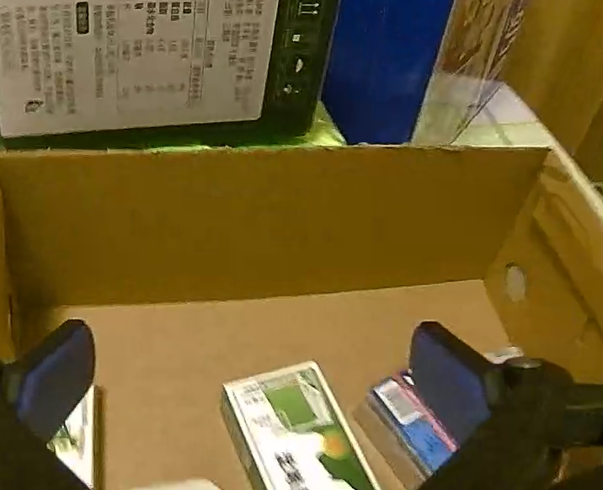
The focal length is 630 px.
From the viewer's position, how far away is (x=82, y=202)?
318 mm

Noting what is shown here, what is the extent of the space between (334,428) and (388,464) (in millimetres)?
47

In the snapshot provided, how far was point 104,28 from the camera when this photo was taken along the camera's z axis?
0.29m

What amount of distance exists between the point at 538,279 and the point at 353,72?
0.19 meters

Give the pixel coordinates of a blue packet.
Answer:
(412, 417)

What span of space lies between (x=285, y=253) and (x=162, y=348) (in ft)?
0.31

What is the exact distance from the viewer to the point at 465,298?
1.484ft

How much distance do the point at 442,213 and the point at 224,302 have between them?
0.499 ft

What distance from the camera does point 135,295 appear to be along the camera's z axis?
0.39 meters

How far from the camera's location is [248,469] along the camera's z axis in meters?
0.33

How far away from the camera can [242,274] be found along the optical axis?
0.39m

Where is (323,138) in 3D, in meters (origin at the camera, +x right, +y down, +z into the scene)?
(0.015, -0.068, 0.400)

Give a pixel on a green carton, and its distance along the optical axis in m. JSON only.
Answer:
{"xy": [145, 4], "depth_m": 0.289}

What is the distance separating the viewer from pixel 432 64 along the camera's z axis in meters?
0.40

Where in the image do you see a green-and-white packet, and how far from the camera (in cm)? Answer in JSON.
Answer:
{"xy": [296, 432], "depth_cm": 32.7}

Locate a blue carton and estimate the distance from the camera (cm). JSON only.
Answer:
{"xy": [430, 4], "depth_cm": 37.3}

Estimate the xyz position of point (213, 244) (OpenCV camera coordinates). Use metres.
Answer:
(-0.051, 0.000, 0.365)

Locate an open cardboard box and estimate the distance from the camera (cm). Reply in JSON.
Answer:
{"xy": [256, 223], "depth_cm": 36.0}

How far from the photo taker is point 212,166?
0.32 metres

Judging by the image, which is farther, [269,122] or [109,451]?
[269,122]

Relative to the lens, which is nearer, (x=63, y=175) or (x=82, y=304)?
(x=63, y=175)

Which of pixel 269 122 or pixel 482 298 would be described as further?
pixel 482 298
